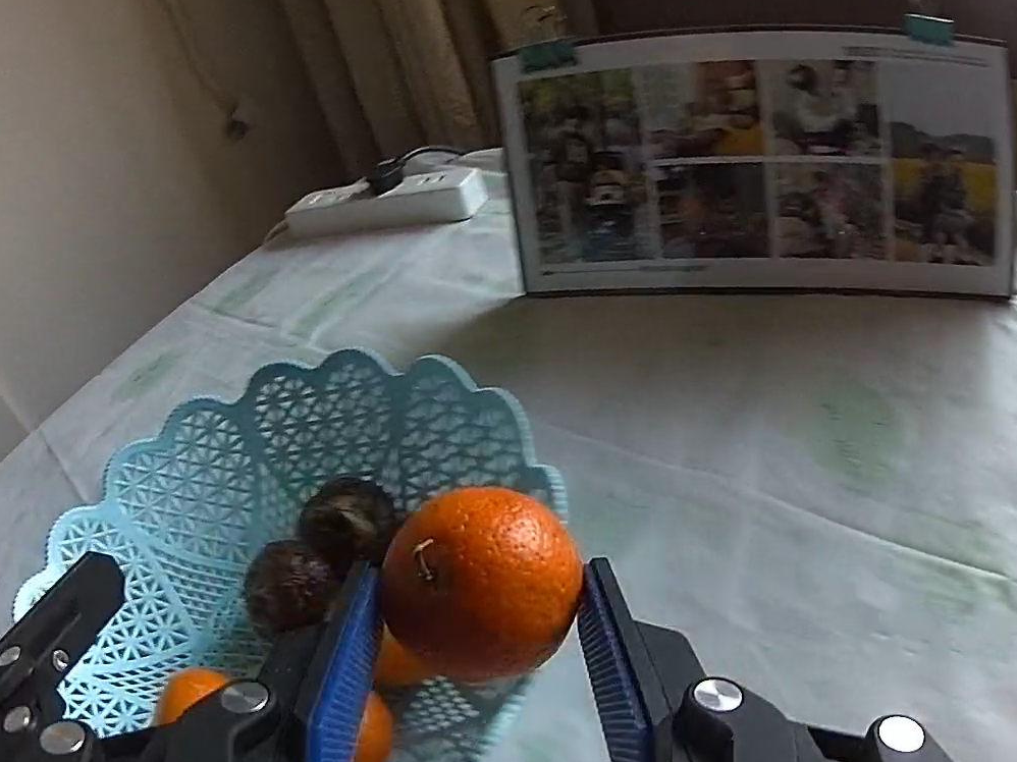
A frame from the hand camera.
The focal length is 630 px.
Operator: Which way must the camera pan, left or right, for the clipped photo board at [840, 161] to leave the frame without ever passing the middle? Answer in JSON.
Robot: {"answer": "left"}
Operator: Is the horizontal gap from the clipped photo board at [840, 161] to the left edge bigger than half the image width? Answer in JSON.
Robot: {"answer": "yes"}
